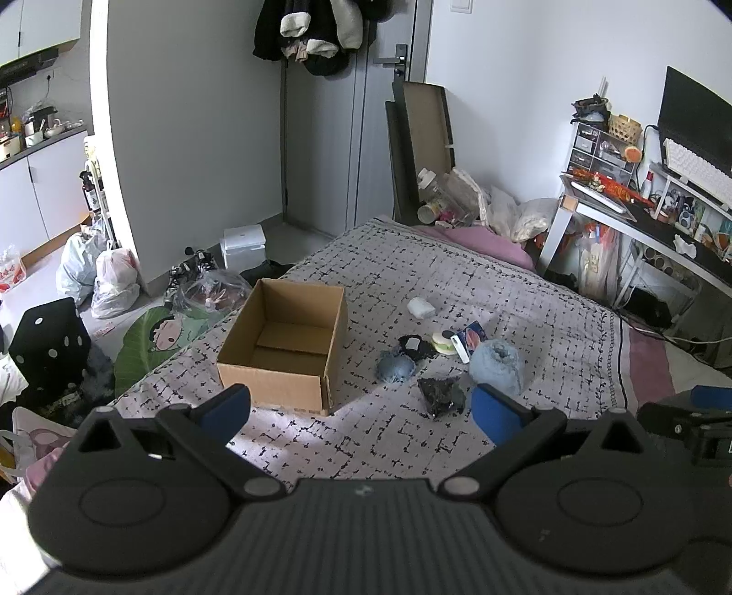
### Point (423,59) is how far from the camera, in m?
1.057 metres

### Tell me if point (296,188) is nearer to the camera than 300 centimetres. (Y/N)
Y

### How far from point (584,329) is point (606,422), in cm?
70.8 centimetres

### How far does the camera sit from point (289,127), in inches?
62.5 inches

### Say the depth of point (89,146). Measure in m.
1.081 metres

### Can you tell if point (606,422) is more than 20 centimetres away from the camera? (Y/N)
N

